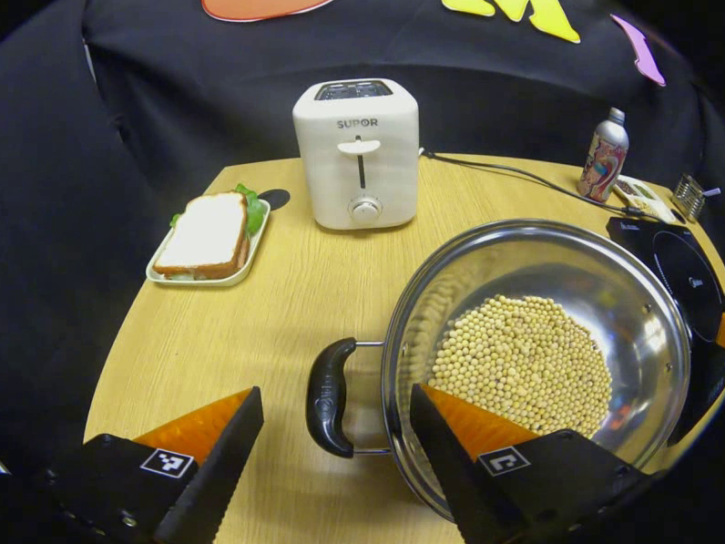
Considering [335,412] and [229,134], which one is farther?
[229,134]

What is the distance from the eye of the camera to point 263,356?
0.719 feet

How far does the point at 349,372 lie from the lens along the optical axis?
0.212 m

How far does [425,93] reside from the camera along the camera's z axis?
1.336 feet

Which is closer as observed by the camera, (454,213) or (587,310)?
(587,310)

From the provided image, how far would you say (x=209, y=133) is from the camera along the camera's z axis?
17.29 inches

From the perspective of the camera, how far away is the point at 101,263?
1.336 feet

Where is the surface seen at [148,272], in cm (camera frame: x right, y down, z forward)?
(-23.3, 0.0, 25.8)

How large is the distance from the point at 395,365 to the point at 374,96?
0.275 meters

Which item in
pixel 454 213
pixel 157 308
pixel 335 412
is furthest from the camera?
pixel 454 213

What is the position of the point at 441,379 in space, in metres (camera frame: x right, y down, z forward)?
(0.059, 0.089, 0.196)

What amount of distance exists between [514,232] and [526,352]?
110mm

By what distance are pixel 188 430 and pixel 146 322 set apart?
21.9 centimetres

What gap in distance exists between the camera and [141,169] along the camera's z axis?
18.00 inches

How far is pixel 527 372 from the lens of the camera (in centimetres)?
19.2

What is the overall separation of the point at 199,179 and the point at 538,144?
71.4 centimetres

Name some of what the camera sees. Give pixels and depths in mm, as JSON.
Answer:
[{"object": "bench", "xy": [235, 330], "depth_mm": 237}, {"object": "pot", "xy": [535, 358], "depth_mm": 200}]

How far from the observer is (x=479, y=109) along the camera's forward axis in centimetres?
42.8
